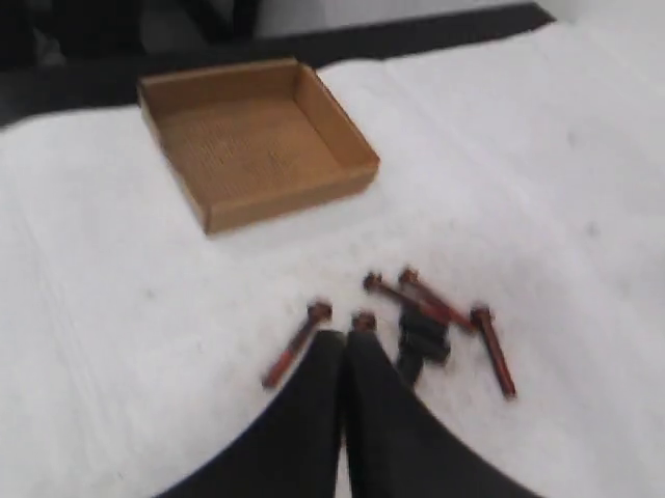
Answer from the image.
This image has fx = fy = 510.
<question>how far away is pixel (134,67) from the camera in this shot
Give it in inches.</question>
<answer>21.0 in</answer>
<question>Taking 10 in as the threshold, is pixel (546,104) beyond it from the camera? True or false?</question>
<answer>true</answer>
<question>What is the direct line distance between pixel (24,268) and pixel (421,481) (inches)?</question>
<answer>14.5 in</answer>
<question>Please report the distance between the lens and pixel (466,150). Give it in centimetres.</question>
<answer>57.2 cm</answer>
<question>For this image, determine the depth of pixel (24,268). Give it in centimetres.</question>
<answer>35.6 cm</answer>
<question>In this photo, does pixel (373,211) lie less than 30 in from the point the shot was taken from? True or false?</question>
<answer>true</answer>
